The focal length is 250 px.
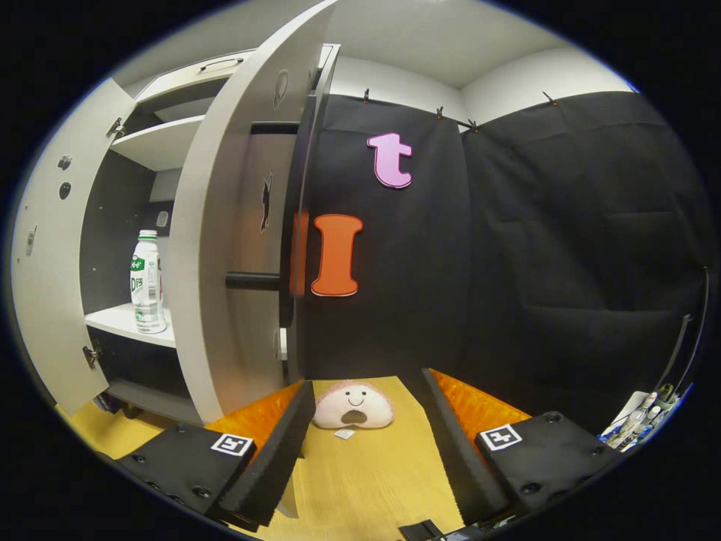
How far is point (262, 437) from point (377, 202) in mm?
854

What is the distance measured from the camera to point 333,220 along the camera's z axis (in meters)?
0.772

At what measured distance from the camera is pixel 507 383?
0.724 m

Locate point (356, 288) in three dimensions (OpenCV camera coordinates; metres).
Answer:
(-0.014, 0.070, 0.830)

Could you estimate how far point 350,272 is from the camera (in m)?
0.807

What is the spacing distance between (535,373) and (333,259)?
885mm

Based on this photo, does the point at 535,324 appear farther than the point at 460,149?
No

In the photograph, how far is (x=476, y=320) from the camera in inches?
35.90

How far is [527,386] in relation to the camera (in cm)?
63.8

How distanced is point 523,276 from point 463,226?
0.343 m

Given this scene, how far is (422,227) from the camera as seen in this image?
88.5 centimetres

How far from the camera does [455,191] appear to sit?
3.000 ft

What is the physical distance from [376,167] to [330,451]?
1056 millimetres

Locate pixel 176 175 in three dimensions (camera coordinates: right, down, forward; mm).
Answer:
(-559, -333, 509)

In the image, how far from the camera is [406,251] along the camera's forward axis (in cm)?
87.6

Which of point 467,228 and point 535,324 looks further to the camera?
point 467,228

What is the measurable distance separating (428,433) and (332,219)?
84.2cm

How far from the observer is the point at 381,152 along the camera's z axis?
0.831 meters

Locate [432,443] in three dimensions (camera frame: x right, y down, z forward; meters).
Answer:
(0.209, 0.564, 0.493)

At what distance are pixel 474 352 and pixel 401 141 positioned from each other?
106.7 cm
